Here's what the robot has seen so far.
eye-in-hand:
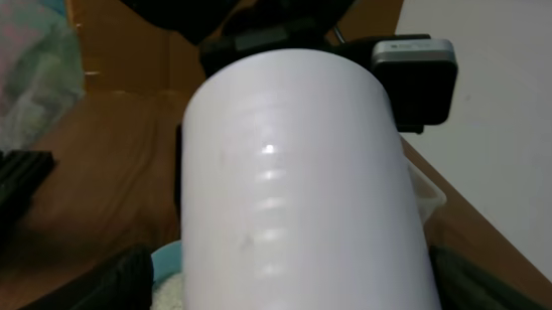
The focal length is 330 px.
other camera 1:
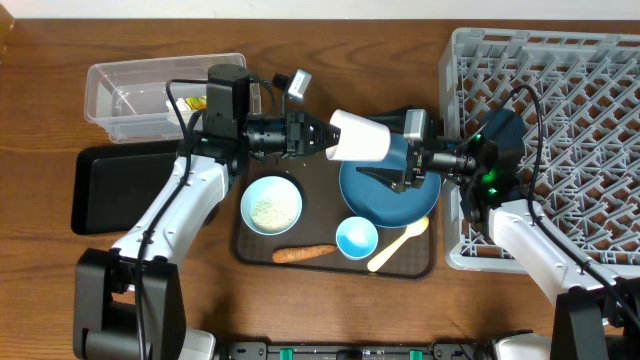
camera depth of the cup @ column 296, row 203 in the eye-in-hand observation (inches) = 3.0
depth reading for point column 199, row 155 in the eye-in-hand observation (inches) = 3.7
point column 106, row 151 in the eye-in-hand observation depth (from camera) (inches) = 24.3
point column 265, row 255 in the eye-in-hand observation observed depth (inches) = 2.8
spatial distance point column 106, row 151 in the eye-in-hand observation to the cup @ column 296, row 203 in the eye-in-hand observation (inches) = 24.8
